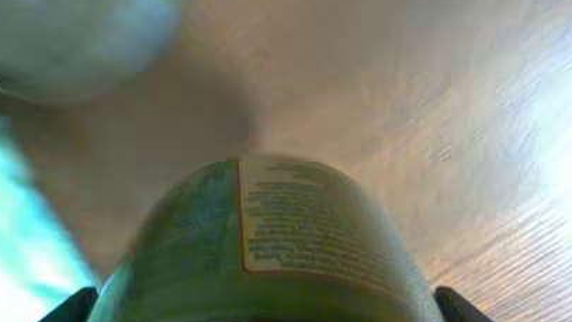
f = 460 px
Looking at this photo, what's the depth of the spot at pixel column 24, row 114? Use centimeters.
Roughly 18.4 centimeters from the viewpoint.
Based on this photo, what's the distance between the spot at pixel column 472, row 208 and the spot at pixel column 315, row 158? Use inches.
2.4 inches
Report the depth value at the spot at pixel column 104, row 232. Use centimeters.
Somewhere near 19.9 centimeters.
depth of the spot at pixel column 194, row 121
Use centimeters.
Somewhere near 17.6 centimeters.
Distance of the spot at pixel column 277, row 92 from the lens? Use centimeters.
Depth: 16.9 centimeters.
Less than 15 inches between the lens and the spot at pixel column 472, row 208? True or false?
true
